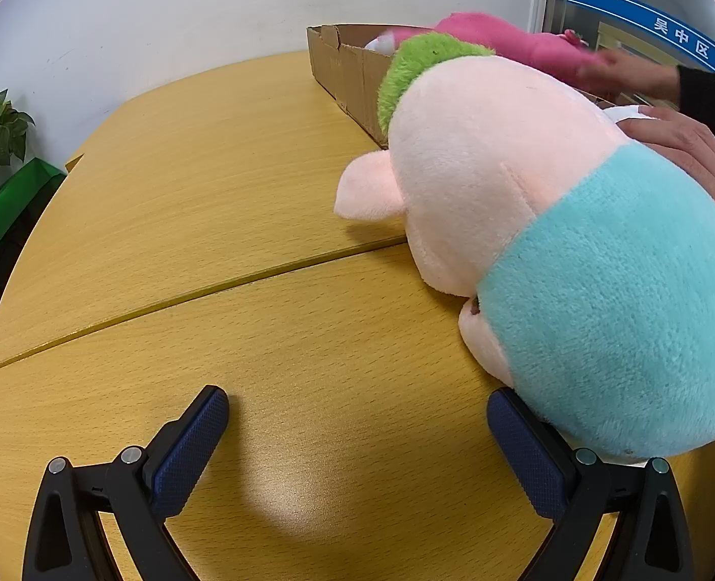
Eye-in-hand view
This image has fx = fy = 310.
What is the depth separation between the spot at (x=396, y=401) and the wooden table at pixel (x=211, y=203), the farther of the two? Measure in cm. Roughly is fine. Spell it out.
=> Eight centimetres
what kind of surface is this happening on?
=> it's a yellowish wooden tabletop with a seam running across it.
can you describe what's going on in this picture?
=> a plush toy with a pale pink head, a green tuft and a light blue body is close to the open gripper on a yellowish wooden table. behind it there's a cardboard box with something bright pink by it, and someone's hands are reaching in from the right. a bit of a green plant shows at the left edge.
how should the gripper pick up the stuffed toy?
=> gently squeeze its soft body
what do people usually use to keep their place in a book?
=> a bookmark
